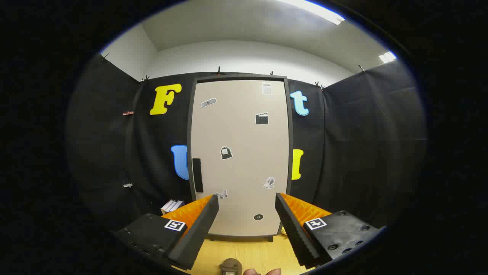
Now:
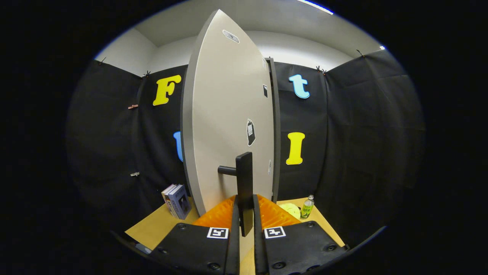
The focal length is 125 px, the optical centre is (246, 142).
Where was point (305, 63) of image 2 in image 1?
[305, 79]
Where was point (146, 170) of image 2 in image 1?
[139, 182]
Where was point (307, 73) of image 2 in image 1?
[306, 89]
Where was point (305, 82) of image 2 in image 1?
[304, 99]
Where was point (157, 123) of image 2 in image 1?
[153, 134]
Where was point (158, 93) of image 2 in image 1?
[156, 101]
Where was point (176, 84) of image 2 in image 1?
[176, 93]
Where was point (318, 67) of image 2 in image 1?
[317, 83]
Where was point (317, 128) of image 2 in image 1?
[314, 145]
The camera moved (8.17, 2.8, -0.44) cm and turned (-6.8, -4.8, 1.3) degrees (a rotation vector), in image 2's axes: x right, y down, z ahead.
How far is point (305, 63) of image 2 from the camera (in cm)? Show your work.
Match in image 1: (305, 79)
Lens distortion: too large to triangulate
Depth by eye ≈ 88.2 cm
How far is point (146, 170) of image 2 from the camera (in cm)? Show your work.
Match in image 1: (139, 182)
Lens distortion: too large to triangulate
Depth by eye ≈ 82.4 cm
